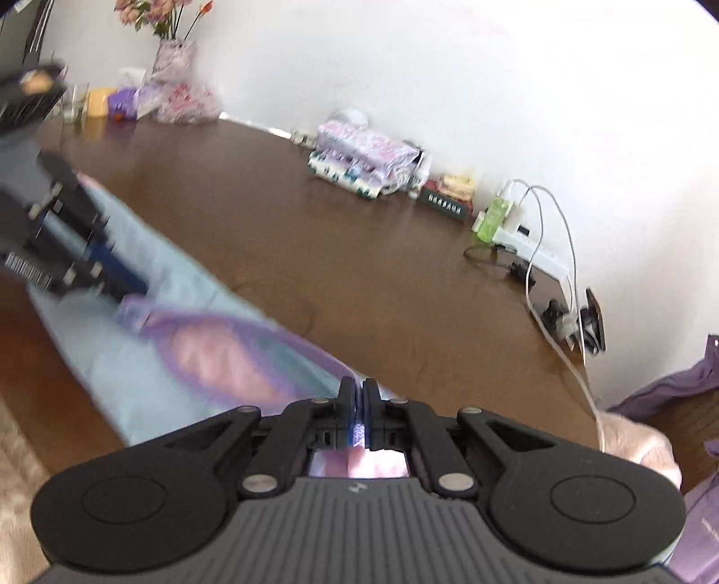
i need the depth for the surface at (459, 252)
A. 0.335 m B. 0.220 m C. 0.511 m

C.

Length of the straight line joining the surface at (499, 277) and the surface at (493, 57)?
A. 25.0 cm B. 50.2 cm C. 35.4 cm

B.

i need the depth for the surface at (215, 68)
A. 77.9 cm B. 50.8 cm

A.

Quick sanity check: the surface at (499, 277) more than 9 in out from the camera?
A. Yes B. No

A.

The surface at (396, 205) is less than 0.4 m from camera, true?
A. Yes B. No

B.

